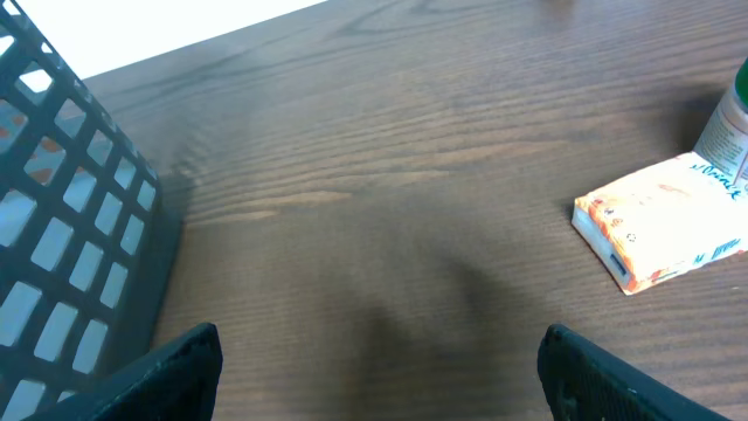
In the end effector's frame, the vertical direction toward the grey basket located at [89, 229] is down.
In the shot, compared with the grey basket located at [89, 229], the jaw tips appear lower.
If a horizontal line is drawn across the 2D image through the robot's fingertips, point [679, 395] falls below it.
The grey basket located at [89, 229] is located 7.8 inches from the end effector's fingertips.
